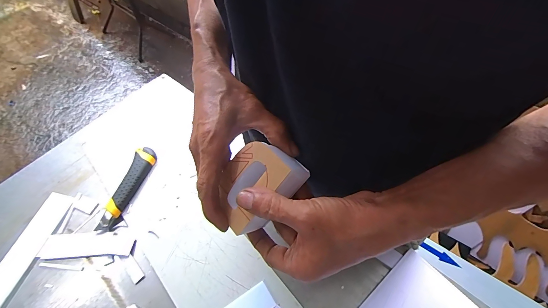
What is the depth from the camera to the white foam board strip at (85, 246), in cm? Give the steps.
Opposite edges: (41, 247), (134, 243)
True size parallel to the image plane ≈ 15.5 cm
Size in the image = √((134 - 41)² + (247 - 243)²) = 93 px
Focal length ≈ 270 px
Depth = focal length · true size / size in the image = 270 · 15.5 / 93 = 45.0 cm
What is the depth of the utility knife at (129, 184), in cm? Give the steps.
Opposite edges: (150, 148), (104, 232)
True size parallel to the image plane ≈ 17.3 cm
Size in the image = √((150 - 104)² + (232 - 148)²) = 96 px
Depth = focal length · true size / size in the image = 270 · 17.3 / 96 = 48.7 cm
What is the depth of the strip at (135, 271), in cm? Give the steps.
Opposite edges: (126, 258), (140, 280)
True size parallel to the image plane ≈ 4.2 cm
Size in the image = √((140 - 126)² + (280 - 258)²) = 26 px
Depth = focal length · true size / size in the image = 270 · 4.2 / 26 = 43.6 cm
